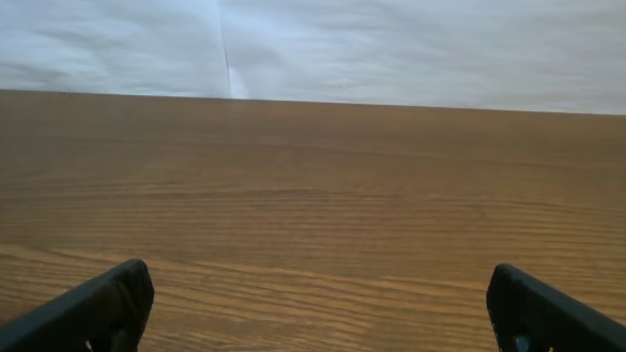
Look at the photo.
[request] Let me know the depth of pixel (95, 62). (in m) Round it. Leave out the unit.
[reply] 0.65
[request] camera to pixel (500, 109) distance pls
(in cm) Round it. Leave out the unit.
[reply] 61
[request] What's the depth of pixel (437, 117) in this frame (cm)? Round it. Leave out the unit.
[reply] 58
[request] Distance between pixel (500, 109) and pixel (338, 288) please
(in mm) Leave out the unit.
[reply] 481
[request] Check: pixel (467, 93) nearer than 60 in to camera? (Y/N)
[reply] Y
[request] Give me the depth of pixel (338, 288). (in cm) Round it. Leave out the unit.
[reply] 30
